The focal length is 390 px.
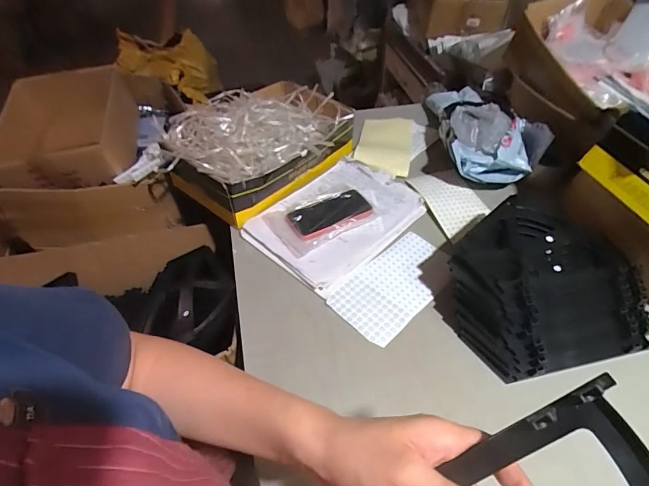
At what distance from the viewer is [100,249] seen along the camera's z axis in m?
0.815

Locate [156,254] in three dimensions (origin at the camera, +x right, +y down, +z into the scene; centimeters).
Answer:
(-36.0, 2.4, 84.4)

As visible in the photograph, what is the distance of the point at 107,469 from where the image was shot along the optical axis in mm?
194

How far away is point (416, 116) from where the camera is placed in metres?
1.032

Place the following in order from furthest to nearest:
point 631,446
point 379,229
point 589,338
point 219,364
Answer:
point 379,229
point 589,338
point 219,364
point 631,446

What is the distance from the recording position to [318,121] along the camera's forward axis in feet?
2.853

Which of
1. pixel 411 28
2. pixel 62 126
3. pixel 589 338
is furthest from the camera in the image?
pixel 411 28

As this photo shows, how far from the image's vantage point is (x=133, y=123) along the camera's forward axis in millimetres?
1013

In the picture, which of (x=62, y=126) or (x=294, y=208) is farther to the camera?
(x=62, y=126)

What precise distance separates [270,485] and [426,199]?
0.576 meters

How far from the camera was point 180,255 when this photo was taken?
849mm

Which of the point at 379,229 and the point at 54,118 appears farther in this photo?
the point at 54,118

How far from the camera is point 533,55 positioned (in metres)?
0.871

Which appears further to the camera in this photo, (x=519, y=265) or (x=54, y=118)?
(x=54, y=118)

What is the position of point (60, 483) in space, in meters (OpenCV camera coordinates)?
(-0.118, 0.108, 0.173)

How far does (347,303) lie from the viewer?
2.093 ft

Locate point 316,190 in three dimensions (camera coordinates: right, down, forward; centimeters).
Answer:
(-1.4, -10.8, 80.7)

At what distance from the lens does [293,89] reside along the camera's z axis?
918 millimetres

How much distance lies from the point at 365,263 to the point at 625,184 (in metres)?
0.421

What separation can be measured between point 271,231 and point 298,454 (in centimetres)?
49.6

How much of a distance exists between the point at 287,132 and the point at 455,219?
38.2 centimetres

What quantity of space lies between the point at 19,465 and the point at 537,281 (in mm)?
603

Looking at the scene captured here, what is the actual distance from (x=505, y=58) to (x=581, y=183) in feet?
1.335
